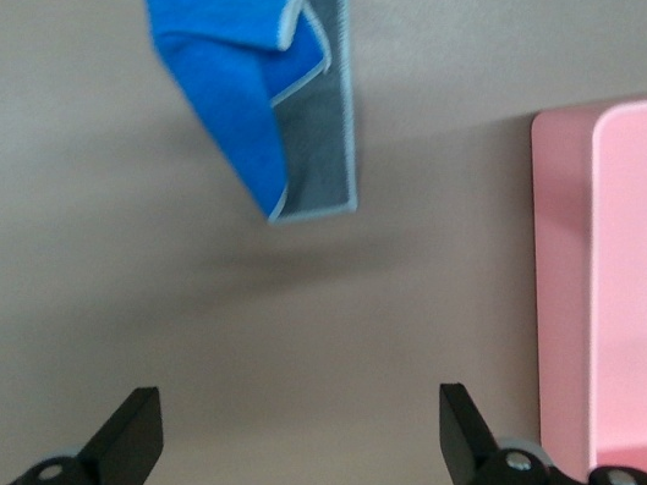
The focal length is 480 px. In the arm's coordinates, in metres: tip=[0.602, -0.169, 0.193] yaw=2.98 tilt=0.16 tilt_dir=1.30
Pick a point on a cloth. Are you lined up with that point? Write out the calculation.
Cloth: pixel (257, 84)
Where the gripper would land: (320, 226)
Offset right in the picture ≈ -0.037 m
Offset up in the picture ≈ 0.102 m
Picture right, in the arm's axes = (cos(yaw), sin(yaw)) = (cos(2.98), sin(2.98)) = (-0.987, 0.161)
Picture up, in the arm's axes = (-sin(yaw), cos(yaw)) = (-0.161, -0.987)
Move = offset right × picture right + offset up × picture up = -0.037 × (-0.987, 0.161) + 0.102 × (-0.161, -0.987) = (0.020, -0.107) m
Goal = tip + move = (0.602, -0.169) + (0.020, -0.107) = (0.622, -0.276) m
Distance to move = √(0.020² + (-0.107)²) = 0.109 m
Lined up (within 0.02 m)? 0.109 ≥ 0.02, so no
